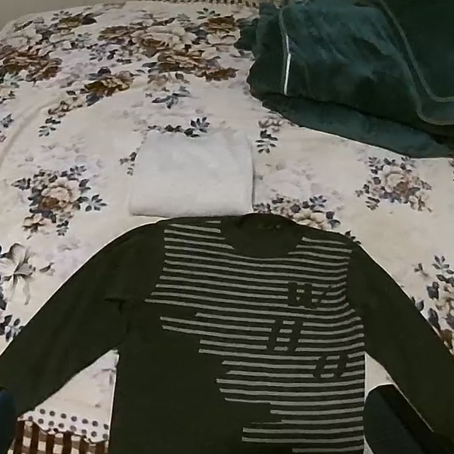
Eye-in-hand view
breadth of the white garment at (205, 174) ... 25 cm
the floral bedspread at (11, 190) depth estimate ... 91 cm
